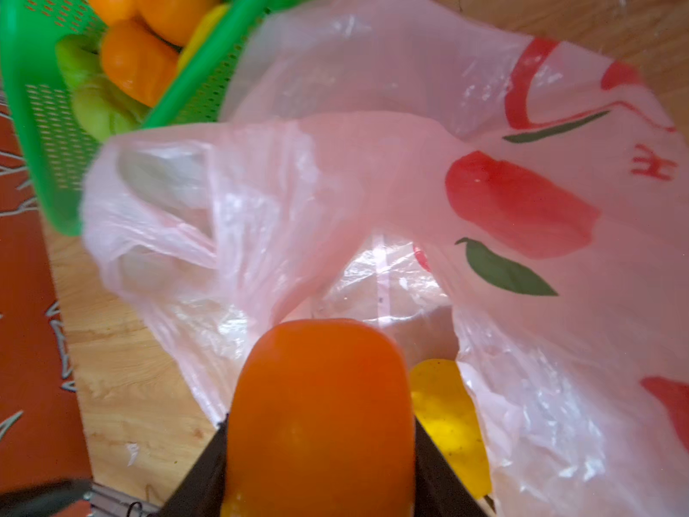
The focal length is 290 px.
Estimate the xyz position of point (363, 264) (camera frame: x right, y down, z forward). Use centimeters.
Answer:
(1.4, 0.4, 23.9)

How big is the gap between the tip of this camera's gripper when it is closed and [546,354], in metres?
0.079

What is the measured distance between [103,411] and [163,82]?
51.1 cm

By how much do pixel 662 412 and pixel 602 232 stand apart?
45 mm

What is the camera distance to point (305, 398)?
0.070 meters

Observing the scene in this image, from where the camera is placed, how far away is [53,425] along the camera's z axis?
498 mm

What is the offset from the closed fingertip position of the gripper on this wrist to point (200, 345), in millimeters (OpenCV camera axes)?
(-101, 14, 118)

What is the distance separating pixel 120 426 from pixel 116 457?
0.062 m

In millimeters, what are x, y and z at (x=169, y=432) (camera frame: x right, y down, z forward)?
(-245, 226, 388)

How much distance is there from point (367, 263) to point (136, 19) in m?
0.314

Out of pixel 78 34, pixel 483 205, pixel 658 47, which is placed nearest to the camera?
pixel 483 205

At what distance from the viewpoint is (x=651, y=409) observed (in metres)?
0.083

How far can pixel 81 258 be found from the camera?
445 mm

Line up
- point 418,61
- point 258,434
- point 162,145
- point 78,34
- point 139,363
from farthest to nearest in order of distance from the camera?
1. point 139,363
2. point 78,34
3. point 418,61
4. point 162,145
5. point 258,434

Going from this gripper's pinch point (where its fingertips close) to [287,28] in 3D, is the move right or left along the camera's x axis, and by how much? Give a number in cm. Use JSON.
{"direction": "left", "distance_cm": 2.2}

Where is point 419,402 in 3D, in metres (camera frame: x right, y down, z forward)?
(0.042, 0.076, 0.171)

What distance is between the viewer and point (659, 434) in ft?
0.270

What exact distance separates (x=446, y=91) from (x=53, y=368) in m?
0.761

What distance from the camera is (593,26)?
17.1cm

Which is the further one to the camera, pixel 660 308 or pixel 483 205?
pixel 483 205

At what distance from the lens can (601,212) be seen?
94 mm

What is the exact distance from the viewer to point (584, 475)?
4.08 inches

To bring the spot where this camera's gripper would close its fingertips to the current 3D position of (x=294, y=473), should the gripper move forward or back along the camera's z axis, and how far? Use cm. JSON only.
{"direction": "back", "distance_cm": 3.0}

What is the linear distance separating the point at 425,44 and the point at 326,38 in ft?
0.160

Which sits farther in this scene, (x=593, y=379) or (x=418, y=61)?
(x=418, y=61)

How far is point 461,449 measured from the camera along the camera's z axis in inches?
6.09
